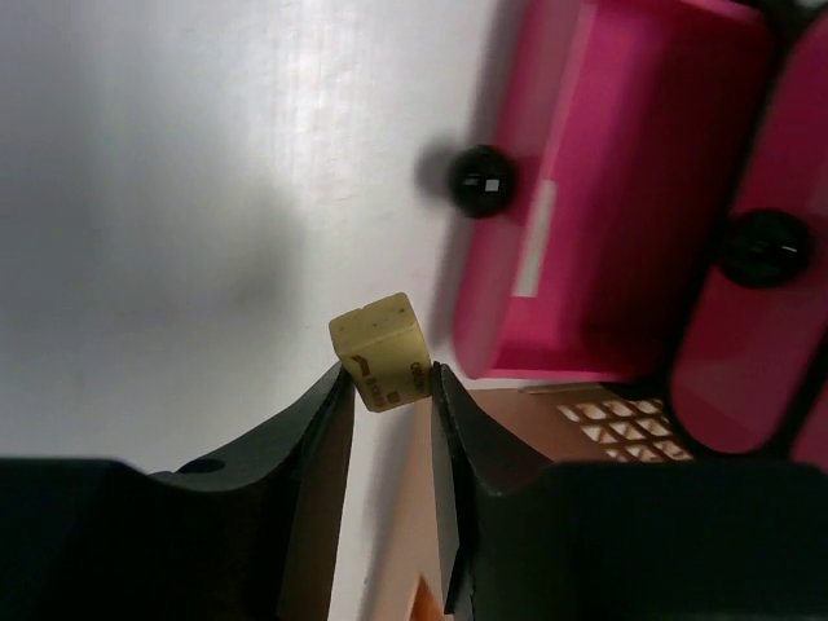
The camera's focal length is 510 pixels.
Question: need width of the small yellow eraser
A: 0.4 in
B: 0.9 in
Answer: B

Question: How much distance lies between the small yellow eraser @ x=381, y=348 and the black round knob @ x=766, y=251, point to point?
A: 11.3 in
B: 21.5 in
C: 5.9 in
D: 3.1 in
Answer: C

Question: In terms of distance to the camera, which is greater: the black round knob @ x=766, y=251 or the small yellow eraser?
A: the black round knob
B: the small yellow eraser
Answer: A

